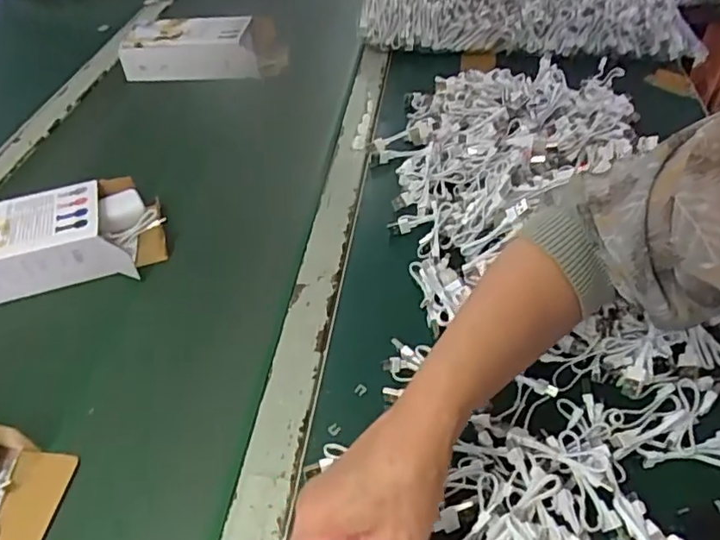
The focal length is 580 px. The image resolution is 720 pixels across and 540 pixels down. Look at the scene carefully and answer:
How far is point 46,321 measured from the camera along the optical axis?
53.8 cm

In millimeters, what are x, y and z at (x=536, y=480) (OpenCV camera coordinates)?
(110, 132, 368)

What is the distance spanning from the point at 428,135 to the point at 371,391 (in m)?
0.318

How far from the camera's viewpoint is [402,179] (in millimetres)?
621

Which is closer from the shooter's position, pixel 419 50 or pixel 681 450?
pixel 681 450

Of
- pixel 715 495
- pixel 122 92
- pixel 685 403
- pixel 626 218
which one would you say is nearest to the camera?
pixel 626 218

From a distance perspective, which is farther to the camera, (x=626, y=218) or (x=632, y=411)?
(x=632, y=411)

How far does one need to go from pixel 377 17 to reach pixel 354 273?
17.84 inches

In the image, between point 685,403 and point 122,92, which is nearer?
point 685,403

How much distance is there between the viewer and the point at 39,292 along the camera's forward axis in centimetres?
54.1

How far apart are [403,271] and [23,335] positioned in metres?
0.365

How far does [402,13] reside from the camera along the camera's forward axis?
2.627 ft

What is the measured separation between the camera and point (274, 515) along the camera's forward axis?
1.269 ft

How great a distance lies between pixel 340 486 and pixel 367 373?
16.5 centimetres

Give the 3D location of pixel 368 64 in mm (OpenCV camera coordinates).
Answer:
(11, -289, 811)

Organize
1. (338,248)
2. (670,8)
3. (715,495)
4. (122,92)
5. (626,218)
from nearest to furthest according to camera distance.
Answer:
(626,218)
(715,495)
(338,248)
(670,8)
(122,92)

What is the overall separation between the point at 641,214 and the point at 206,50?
2.200ft

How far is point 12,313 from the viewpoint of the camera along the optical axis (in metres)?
0.535

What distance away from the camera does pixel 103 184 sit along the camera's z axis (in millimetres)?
595

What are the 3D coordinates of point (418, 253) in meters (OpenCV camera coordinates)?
(0.055, -0.016, 0.546)

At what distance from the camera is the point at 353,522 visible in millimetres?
286

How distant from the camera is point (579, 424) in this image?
417mm

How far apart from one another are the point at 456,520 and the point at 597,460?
102mm
